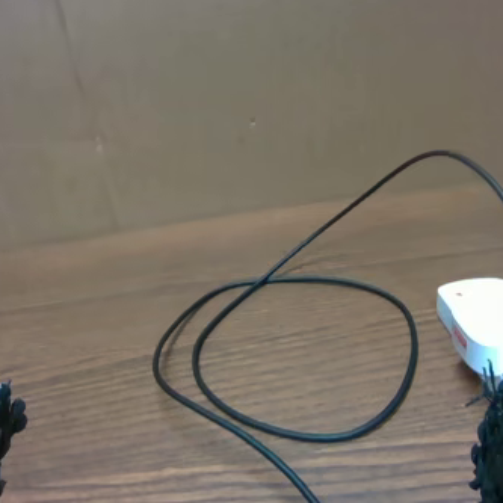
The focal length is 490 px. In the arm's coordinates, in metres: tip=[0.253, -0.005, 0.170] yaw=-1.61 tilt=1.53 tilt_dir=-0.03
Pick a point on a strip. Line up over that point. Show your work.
Strip: pixel (497, 322)
Going straight down, the gripper lands: below the picture
Gap right in the picture: about 0.133 m
Gap up in the picture: about 0.177 m
Picture right, in the arm's axes = (cos(yaw), sin(yaw)) = (cos(-1.61), sin(-1.61)) = (-0.039, -0.999)
Picture up, in the arm's axes = (-sin(yaw), cos(yaw)) = (0.999, -0.039)
Move = gap right * picture right + gap up * picture up = 0.133 * (-0.039, -0.999) + 0.177 * (0.999, -0.039) = (0.172, -0.140) m
New position = tip + move = (0.253, -0.005) + (0.172, -0.140) = (0.425, -0.145) m
Length of the move = sqrt(0.172^2 + (-0.140)^2) = 0.222 m
Lined up to begin with (within 0.02 m)? 0.222 >= 0.02, so no
